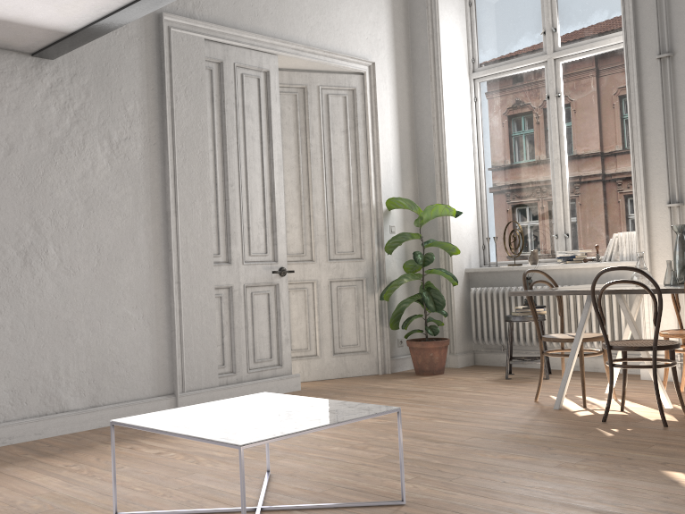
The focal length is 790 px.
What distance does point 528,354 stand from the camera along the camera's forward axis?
24.3 feet

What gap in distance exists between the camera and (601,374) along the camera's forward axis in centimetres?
681

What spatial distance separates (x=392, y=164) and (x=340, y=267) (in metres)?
1.18

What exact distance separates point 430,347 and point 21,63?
4.08m

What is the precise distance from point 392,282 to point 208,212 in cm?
207

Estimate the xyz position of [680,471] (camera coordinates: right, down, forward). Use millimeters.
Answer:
(1509, 956, 3627)

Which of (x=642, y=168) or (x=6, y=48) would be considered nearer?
(x=6, y=48)

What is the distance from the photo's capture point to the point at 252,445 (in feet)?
8.85

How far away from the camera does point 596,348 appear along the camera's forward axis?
680 cm

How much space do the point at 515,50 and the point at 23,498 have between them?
6045 millimetres

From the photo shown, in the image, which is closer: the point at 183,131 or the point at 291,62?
the point at 183,131

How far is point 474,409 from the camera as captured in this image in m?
5.36

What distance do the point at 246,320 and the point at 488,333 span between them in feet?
8.20

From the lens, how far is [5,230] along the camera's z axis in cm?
486

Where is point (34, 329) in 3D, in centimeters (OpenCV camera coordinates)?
(-196, 46, 496)

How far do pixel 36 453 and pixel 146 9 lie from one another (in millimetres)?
2591

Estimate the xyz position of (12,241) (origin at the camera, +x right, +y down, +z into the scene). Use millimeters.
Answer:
(-2072, -95, 4883)

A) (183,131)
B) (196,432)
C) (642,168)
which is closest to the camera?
(196,432)

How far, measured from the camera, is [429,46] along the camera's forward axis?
7.74 meters

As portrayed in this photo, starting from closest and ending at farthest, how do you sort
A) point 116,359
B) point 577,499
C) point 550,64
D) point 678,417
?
1. point 577,499
2. point 678,417
3. point 116,359
4. point 550,64

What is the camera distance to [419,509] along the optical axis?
10.5 ft

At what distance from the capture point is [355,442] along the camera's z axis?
4478mm

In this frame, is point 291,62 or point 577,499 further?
point 291,62
